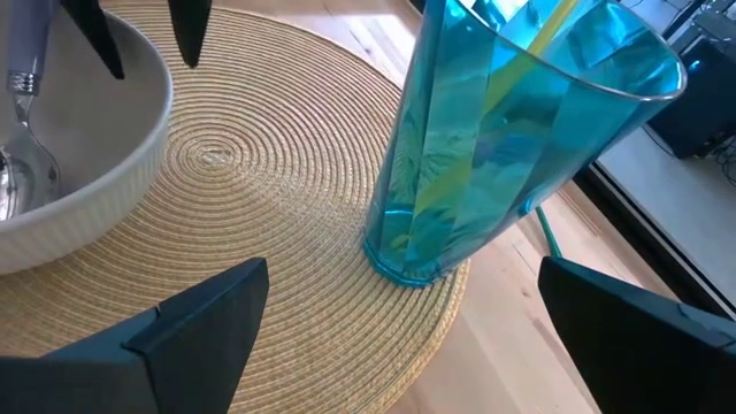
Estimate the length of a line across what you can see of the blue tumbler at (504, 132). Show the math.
Real span ≈ 8.0 cm
Edges: (421, 25), (551, 193)
Span in the image = √((551 - 421)² + (193 - 25)²) = 212 px
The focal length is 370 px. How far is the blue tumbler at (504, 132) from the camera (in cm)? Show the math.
Distance = focal length × real span / span in the image = 370 × 8.0 / 212 = 14.0 cm
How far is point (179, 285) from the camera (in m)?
0.196
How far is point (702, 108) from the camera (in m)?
2.302
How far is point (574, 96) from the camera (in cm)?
10.6
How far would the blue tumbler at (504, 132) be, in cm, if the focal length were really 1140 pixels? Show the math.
Distance = focal length × real span / span in the image = 1140 × 8.0 / 212 = 43.0 cm
